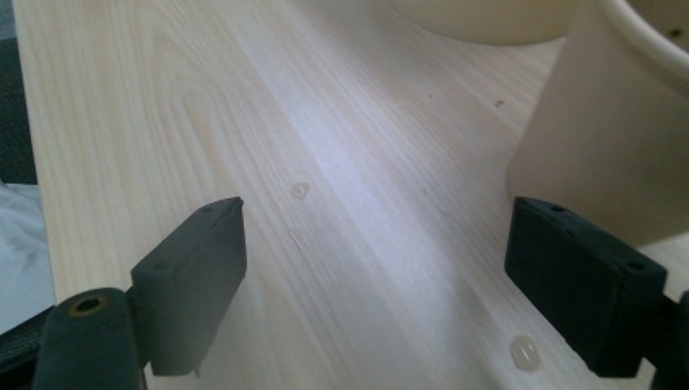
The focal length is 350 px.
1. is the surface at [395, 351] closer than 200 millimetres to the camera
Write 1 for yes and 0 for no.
1
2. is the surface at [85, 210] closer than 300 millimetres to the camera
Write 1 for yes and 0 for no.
1
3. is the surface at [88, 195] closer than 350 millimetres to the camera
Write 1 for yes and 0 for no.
1
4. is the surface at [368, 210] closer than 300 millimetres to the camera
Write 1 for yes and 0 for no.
1
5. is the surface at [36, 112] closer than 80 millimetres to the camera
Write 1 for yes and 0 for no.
0
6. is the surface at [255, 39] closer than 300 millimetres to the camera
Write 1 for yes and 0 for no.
1
